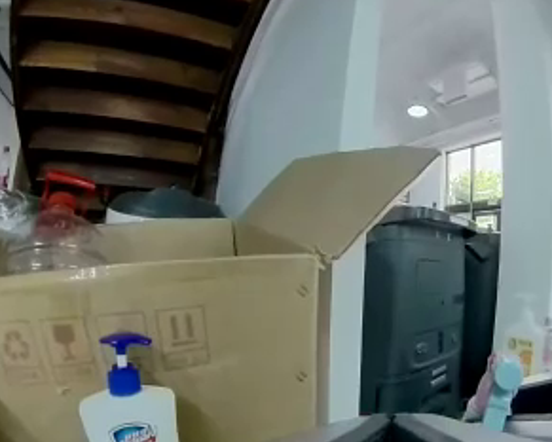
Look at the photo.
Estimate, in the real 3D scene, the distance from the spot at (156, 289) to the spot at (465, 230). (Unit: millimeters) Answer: 1031 millimeters.
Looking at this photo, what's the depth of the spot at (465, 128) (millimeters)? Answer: 4000 millimeters.
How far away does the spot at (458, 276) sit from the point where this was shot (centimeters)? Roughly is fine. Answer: 92 centimeters.
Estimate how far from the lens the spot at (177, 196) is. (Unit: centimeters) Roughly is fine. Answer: 118 centimeters.
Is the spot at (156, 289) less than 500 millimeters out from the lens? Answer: Yes.
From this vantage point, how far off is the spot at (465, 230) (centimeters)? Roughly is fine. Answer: 92 centimeters.
